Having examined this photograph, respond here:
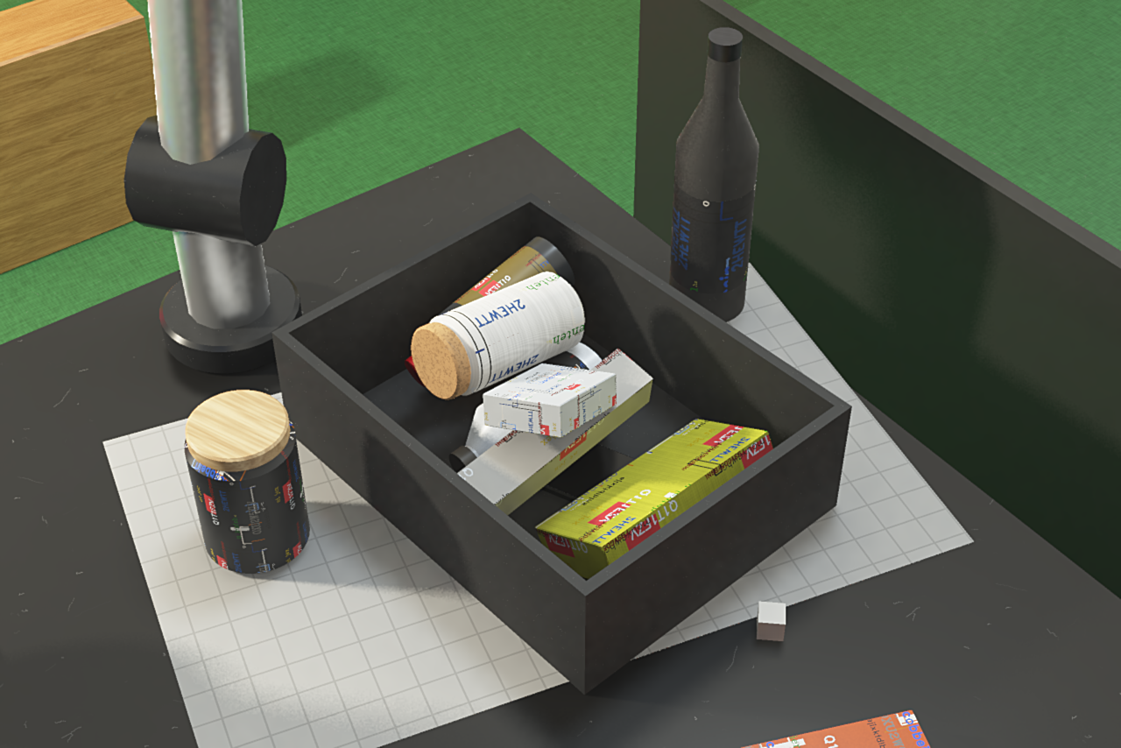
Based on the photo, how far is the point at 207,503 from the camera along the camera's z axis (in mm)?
1360

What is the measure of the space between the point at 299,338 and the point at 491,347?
0.608ft

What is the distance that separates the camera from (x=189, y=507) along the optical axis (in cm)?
146.9

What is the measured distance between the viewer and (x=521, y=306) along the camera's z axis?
142.7cm

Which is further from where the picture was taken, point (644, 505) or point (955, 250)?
point (955, 250)

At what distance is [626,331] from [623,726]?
16.37 inches

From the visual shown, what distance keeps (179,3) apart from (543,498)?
51.9 centimetres

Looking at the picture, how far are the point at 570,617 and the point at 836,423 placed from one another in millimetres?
284

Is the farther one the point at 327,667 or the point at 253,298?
the point at 253,298

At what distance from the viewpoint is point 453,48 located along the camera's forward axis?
3.220m

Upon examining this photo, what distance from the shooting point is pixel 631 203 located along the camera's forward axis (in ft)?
9.368

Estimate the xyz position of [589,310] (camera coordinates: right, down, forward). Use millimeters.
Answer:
(28, -61, 1605)

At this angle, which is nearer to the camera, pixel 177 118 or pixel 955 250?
pixel 177 118

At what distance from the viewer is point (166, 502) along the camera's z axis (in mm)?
1474

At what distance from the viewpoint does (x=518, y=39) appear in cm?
324.3

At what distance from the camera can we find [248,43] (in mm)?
3237

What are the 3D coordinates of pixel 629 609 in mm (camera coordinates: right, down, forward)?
(53, 182, 1298)
